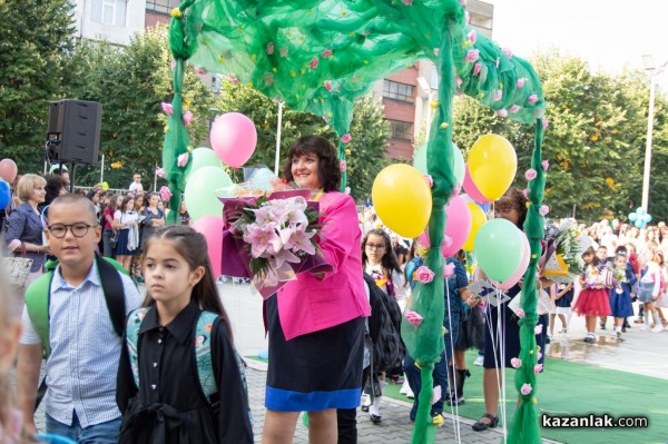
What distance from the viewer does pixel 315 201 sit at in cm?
357

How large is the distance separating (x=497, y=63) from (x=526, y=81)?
438 mm

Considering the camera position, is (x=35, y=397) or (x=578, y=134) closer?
(x=35, y=397)

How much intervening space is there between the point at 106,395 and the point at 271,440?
1117mm

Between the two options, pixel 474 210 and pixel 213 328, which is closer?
pixel 213 328

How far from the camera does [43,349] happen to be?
9.82 feet

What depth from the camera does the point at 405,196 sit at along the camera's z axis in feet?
13.5

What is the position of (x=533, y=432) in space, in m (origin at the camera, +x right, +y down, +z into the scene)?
(1.45, 1.53, 5.22)

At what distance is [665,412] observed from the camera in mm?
7297

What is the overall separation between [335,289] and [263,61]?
94.2 inches

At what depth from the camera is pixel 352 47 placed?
5910mm

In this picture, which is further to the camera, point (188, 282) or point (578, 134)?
point (578, 134)

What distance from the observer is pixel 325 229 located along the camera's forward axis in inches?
144

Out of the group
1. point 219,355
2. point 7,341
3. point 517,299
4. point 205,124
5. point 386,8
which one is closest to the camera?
point 7,341

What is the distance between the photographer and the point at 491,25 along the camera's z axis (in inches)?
1873

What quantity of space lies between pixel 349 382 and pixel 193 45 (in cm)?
221

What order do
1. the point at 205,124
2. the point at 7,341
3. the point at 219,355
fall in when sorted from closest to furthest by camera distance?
the point at 7,341
the point at 219,355
the point at 205,124

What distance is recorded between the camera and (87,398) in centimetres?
287

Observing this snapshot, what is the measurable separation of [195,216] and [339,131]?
2.28 metres

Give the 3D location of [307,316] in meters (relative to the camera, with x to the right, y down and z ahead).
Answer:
(-0.13, 0.48, 3.68)

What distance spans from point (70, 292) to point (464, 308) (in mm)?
4582

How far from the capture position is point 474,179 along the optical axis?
5.39m

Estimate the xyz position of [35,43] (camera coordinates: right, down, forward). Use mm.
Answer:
(-9325, -5557, 22453)
